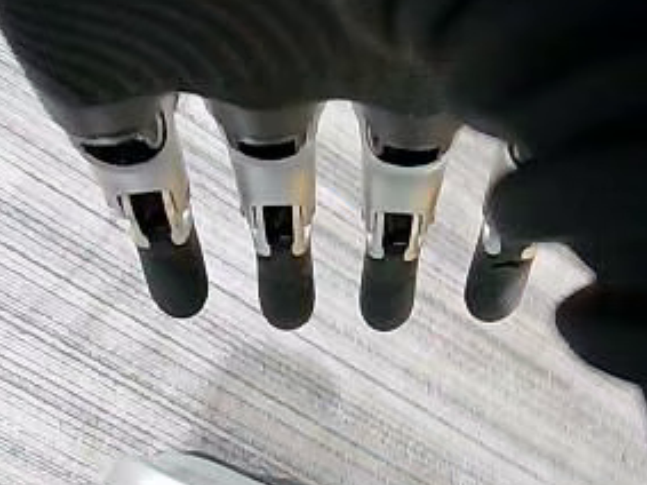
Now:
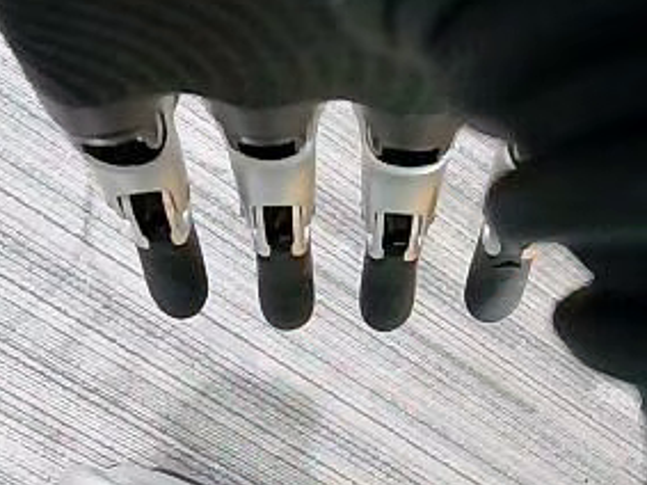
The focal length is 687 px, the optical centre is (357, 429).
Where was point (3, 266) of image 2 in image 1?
[38, 254]
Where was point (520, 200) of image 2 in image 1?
on the gripper
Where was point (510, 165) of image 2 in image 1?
on the gripper
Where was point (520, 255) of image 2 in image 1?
on the gripper
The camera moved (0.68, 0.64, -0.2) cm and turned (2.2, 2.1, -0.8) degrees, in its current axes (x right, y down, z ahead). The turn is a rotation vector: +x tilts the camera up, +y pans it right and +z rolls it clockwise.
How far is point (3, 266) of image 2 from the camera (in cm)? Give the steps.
Same point in image 1: (38, 254)
Lens distortion: small
With the camera's turn undone = (38, 254) rotated by (-2.2, -2.1, 0.8) degrees = (12, 274)
Parallax in x = 12 - 3 = 9 px, too small to triangulate
Depth ≈ 53.2 cm
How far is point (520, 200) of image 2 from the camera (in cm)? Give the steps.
Same point in image 1: it moves with the camera, so can't triangulate
Depth ≈ 6.4 cm
